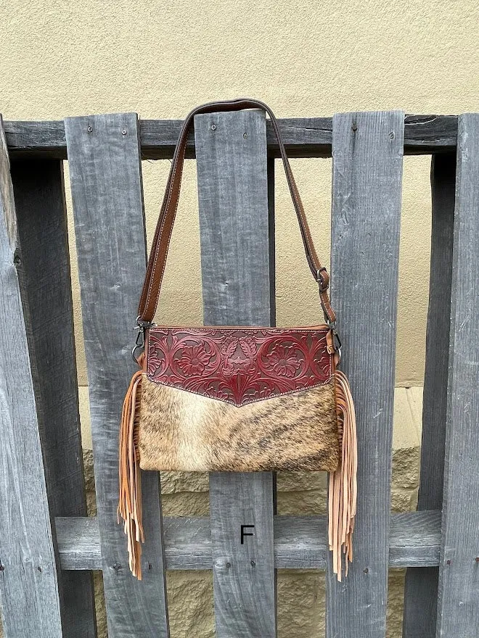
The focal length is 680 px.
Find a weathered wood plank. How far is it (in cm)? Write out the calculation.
Position in the image: (54, 358)
Edge pixels: (33, 159), (80, 634)
Size in the image = sqrt((80 - 33)^2 + (634 - 159)^2) = 477 px
Physical size ≈ 72.8 cm
Distance = focal length * physical size / size in the image = 680 * 72.8 / 477 = 103.8 cm
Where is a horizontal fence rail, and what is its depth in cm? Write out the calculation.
Position in the image: (291, 133)
Edge pixels: (8, 141), (454, 133)
Size in the image = sqrt((454 - 8)^2 + (141 - 133)^2) = 446 px
Physical size ≈ 57.7 cm
Distance = focal length * physical size / size in the image = 680 * 57.7 / 446 = 88.0 cm
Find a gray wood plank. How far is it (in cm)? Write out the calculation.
Position in the image: (288, 540)
Edge pixels: (59, 543), (439, 540)
Size in the image = sqrt((439 - 59)^2 + (543 - 540)^2) = 380 px
Physical size ≈ 55.7 cm
Distance = focal length * physical size / size in the image = 680 * 55.7 / 380 = 99.7 cm
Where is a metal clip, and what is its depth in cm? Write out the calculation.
Position in the image: (140, 338)
Edge pixels: (135, 362), (144, 321)
Size in the image = sqrt((144 - 135)^2 + (362 - 321)^2) = 42 px
Physical size ≈ 5.7 cm
Distance = focal length * physical size / size in the image = 680 * 5.7 / 42 = 92.3 cm
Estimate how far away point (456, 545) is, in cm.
97.0
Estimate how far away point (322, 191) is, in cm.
135.8
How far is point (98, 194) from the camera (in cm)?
89.4
